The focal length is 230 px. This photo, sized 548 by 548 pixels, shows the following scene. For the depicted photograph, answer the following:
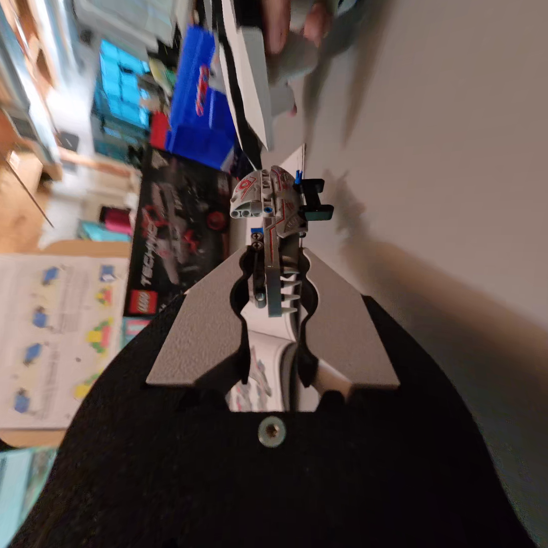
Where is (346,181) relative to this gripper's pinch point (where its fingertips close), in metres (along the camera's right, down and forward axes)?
(0.056, -0.058, 0.026)

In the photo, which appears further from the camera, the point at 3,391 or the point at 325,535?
the point at 3,391

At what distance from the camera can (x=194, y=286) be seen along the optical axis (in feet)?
0.326

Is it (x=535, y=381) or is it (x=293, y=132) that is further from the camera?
(x=293, y=132)

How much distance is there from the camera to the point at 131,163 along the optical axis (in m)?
2.167

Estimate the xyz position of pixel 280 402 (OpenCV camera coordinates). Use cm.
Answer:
(0.6, 10.7, 19.1)

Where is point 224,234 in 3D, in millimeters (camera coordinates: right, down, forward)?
(-84, -68, 392)

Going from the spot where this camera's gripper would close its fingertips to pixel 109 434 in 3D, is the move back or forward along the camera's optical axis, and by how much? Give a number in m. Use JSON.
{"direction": "back", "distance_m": 0.100}

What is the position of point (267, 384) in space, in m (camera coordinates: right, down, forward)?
(-0.006, 0.101, 0.209)

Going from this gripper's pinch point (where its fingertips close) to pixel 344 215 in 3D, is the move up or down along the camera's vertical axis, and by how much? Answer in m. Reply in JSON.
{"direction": "up", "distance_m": 0.030}

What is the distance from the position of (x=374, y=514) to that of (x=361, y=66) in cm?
25.2

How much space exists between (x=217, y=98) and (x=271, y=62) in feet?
1.050

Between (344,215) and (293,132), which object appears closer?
(344,215)

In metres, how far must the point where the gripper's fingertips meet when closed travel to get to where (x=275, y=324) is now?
0.102

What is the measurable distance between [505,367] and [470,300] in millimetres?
28

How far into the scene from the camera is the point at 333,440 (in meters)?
0.049

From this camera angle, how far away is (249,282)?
0.144 m

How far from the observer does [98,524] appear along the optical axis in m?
0.038

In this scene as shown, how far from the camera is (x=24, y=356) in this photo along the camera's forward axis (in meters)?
0.386

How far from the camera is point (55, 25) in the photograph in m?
4.478

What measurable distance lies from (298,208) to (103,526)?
15.2 centimetres

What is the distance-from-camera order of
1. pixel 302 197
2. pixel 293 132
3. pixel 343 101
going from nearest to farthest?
pixel 302 197
pixel 343 101
pixel 293 132

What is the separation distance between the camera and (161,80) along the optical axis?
3.665m

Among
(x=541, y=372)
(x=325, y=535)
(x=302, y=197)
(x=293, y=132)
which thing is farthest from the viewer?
(x=293, y=132)

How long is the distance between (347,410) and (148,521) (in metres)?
0.046

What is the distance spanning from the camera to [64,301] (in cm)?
40.7

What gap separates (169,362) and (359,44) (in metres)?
0.259
